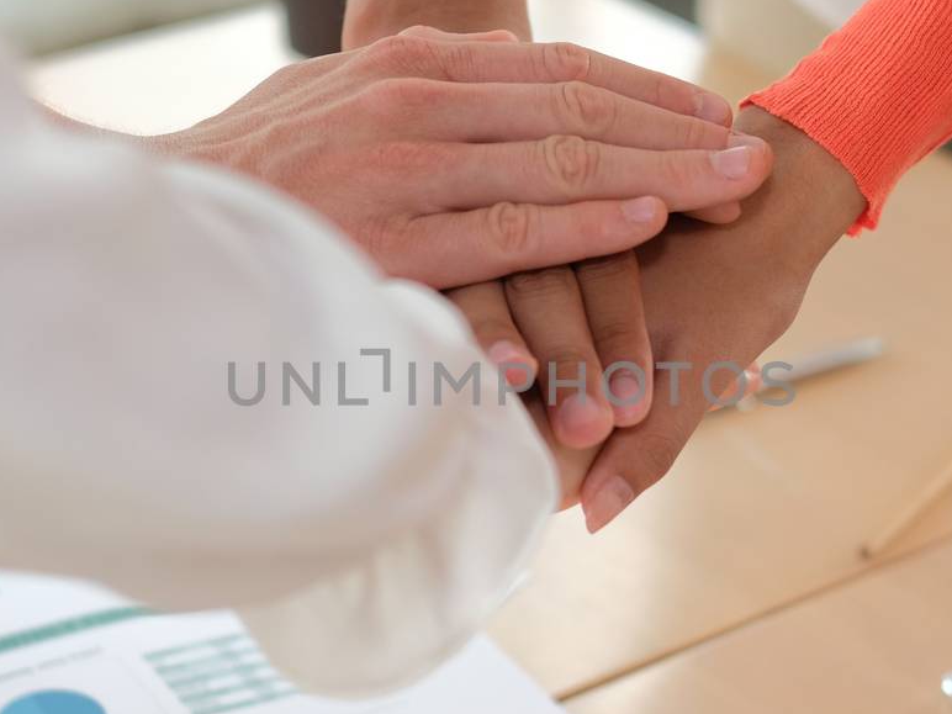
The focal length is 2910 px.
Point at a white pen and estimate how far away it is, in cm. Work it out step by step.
Position in the image: (812, 368)
Edges: (714, 410), (882, 340)
Span in the image = sqrt((882 - 714)^2 + (410 - 340)^2) = 182 px
Real span: about 7.9 cm
Distance from the camera = focal length * real span / span in the image = 2910 * 7.9 / 182 = 126.3 cm
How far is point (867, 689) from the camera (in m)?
1.087
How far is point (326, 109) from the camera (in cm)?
105.3
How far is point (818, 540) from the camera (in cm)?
116.5
